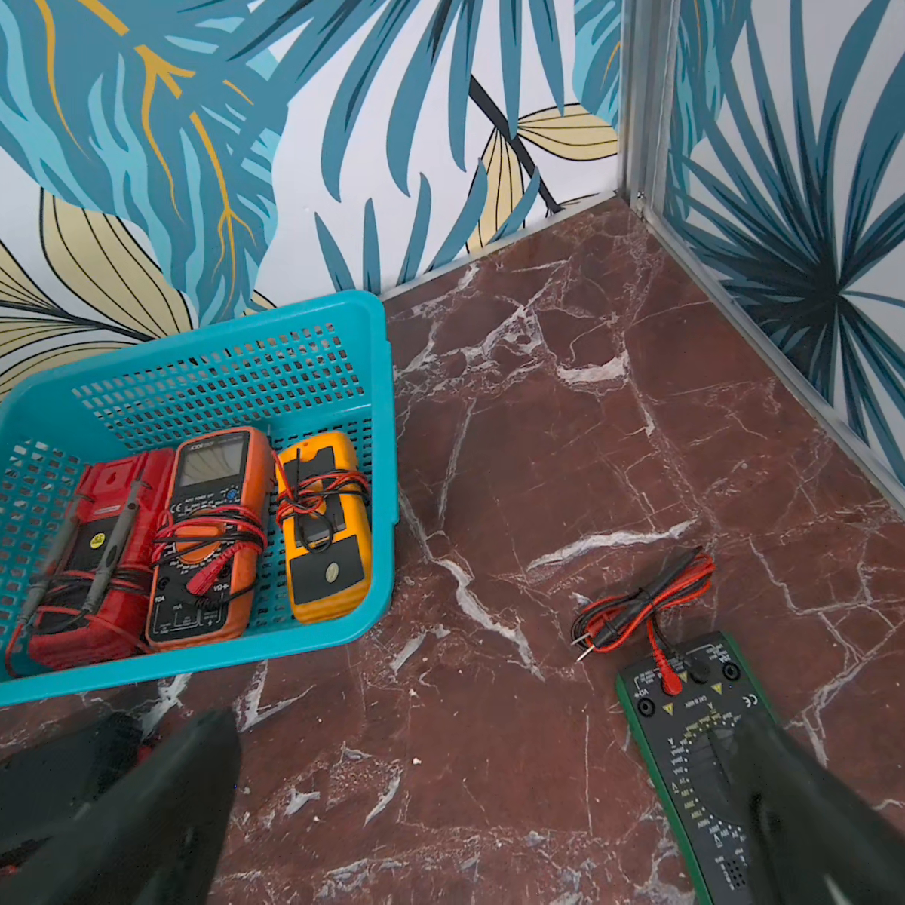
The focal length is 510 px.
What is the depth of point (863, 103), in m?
0.321
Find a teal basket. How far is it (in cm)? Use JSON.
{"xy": [288, 372], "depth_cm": 46.4}
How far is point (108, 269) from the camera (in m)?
0.476
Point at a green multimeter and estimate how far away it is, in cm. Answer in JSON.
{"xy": [670, 724], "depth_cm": 30.4}
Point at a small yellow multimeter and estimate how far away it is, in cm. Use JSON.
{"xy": [323, 516], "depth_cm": 40.1}
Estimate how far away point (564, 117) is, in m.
0.526
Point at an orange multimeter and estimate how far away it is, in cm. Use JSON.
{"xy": [213, 532], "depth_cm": 40.2}
